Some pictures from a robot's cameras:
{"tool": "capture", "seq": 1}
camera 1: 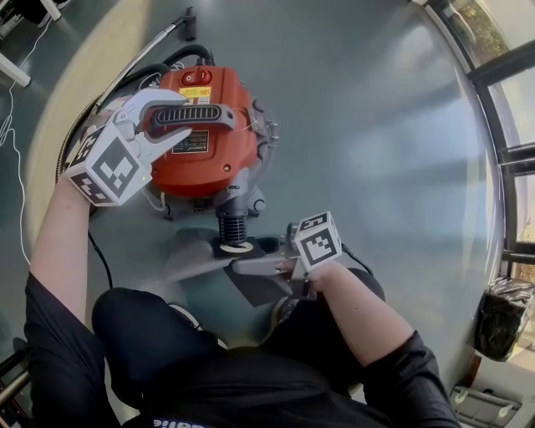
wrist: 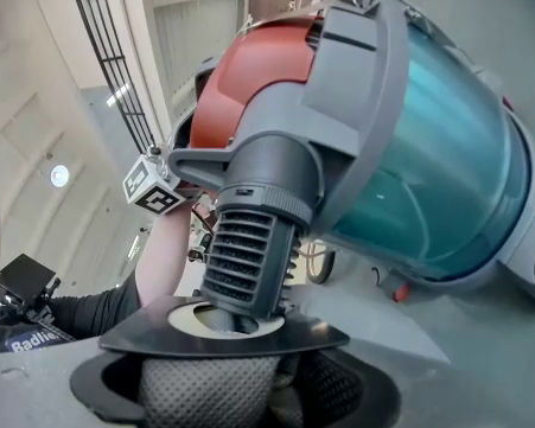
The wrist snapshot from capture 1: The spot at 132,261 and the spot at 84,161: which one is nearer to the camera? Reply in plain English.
When the spot at 132,261 and the spot at 84,161 are compared by distance to the camera, the closer is the spot at 84,161.
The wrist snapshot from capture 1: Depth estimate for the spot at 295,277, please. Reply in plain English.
The depth of the spot at 295,277 is 1.03 meters.
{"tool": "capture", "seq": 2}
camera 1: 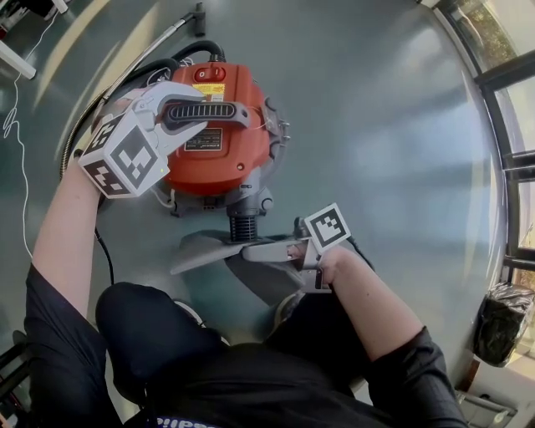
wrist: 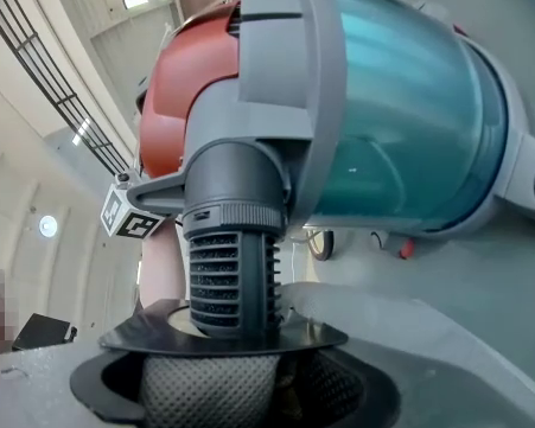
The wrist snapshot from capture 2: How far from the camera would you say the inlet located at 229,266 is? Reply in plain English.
Relative to the camera, the inlet located at 229,266 sits at a depth of 0.08 meters.
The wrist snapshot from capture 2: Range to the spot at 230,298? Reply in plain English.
The range from the camera to the spot at 230,298 is 0.08 meters.
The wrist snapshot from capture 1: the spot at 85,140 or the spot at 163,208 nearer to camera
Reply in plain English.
Of the two, the spot at 85,140 and the spot at 163,208, the one nearest the camera is the spot at 163,208.
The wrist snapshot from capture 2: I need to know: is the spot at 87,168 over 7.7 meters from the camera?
no
